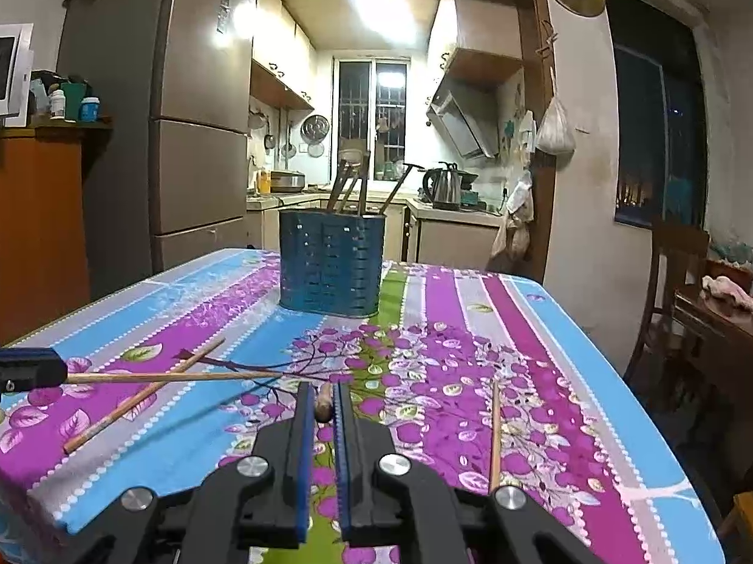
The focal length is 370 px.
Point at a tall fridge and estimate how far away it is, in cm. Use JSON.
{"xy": [155, 41], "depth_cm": 83.0}
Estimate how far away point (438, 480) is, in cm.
7.3
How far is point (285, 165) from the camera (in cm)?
360.1
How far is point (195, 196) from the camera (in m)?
1.150
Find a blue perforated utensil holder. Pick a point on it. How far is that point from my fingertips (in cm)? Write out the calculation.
Where the fingertips would meet: at (327, 407), depth ~ 12.9 cm
Blue perforated utensil holder: at (330, 252), depth ~ 49.9 cm
Forward = object depth - fingertip depth = 49.9 - 12.9 = 37.0 cm
Right of the fingertips ~ 0.7 cm
Down from the fingertips ~ -10.7 cm
Distance = sqrt(forward**2 + right**2 + down**2) = sqrt(37.0**2 + 0.7**2 + (-10.7)**2) = 38.5 cm
